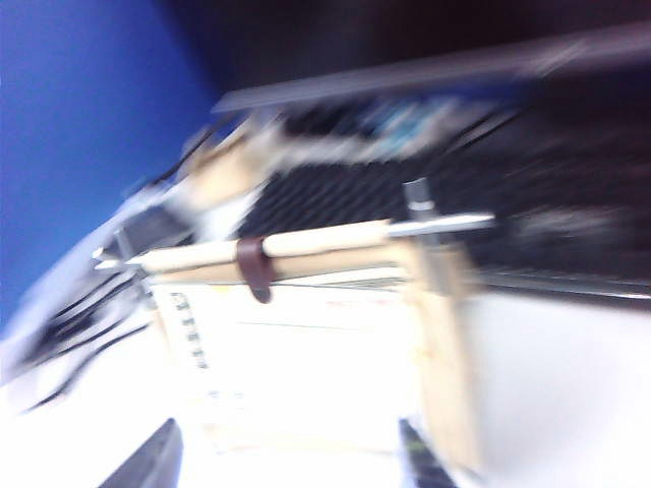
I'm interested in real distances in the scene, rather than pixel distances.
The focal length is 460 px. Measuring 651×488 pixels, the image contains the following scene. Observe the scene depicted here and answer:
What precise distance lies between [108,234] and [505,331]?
49.8cm

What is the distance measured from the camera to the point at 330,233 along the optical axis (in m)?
0.244

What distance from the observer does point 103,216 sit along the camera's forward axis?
24.63 inches

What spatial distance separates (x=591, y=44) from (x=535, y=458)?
0.827ft

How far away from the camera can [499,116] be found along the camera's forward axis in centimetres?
47.3

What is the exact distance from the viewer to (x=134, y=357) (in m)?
0.463

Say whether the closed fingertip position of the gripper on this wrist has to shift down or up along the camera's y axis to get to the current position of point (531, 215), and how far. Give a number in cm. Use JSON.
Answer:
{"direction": "up", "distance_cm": 5.8}

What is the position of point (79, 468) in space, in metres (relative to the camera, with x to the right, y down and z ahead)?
(-0.211, 0.190, 0.390)

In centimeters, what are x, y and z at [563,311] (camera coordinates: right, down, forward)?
(16.1, 4.8, 32.3)

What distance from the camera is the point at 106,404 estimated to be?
16.99 inches

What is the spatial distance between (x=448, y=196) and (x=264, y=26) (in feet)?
0.675

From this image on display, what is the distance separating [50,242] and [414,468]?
61.5cm

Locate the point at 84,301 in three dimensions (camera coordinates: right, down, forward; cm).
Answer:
(-30.3, 7.2, 57.2)

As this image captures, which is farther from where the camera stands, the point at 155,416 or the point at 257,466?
the point at 155,416

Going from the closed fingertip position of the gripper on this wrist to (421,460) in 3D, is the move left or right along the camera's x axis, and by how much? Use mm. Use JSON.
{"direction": "right", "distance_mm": 25}

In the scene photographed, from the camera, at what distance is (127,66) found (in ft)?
2.023

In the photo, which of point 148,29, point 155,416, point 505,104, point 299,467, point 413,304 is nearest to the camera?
point 413,304

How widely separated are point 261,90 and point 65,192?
31.7 cm

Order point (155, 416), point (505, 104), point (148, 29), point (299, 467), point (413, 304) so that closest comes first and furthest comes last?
point (413, 304), point (299, 467), point (155, 416), point (505, 104), point (148, 29)

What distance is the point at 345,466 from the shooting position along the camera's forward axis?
302 mm

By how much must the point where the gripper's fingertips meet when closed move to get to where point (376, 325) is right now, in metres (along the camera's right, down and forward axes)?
(0.033, 0.008, 0.152)

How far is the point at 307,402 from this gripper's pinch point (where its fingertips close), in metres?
0.205

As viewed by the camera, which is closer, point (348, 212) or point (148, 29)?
point (348, 212)

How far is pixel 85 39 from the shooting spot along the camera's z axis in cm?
57.0

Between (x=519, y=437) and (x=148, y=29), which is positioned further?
(x=148, y=29)

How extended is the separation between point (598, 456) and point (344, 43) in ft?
1.061

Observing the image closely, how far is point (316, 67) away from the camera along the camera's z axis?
0.389 m
